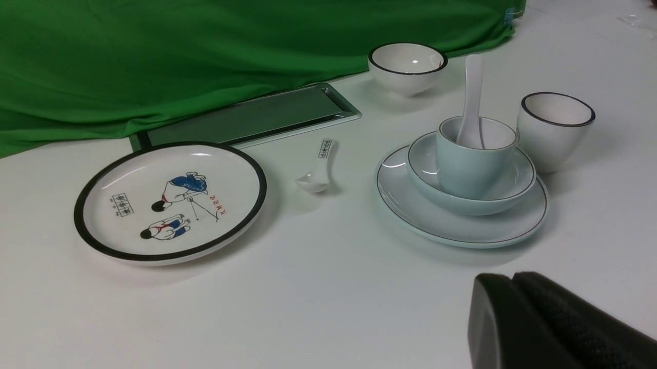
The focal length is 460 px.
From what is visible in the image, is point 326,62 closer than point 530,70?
Yes

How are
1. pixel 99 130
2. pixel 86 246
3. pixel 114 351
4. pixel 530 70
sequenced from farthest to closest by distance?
pixel 530 70 > pixel 99 130 > pixel 86 246 > pixel 114 351

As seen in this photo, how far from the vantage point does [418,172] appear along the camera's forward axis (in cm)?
47.8

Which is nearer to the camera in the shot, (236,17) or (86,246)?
(86,246)

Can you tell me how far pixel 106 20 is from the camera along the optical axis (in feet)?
1.810

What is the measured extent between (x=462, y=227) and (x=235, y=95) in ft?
1.226

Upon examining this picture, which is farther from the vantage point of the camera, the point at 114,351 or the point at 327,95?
the point at 327,95

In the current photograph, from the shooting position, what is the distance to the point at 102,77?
0.582 m

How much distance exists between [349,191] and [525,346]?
1.409 ft

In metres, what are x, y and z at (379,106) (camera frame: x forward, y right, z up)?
(0.669, 0.070, 0.120)

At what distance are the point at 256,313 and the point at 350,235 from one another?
0.411 ft

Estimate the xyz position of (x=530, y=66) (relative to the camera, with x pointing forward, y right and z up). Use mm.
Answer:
(779, 334, 207)

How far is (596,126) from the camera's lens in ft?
2.080

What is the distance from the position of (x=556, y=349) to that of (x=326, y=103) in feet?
1.977

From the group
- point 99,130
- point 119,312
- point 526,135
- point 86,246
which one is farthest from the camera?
point 99,130

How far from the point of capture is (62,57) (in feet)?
1.806

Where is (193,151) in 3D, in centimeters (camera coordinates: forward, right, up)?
(54.6, -16.1, 4.6)

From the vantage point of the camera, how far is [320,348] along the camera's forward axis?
0.367 meters

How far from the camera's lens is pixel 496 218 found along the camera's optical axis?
46.6 centimetres

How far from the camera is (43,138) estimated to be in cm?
57.8

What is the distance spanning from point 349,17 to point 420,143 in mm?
292

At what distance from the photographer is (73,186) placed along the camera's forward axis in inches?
20.60

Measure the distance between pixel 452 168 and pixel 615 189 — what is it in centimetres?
22.0
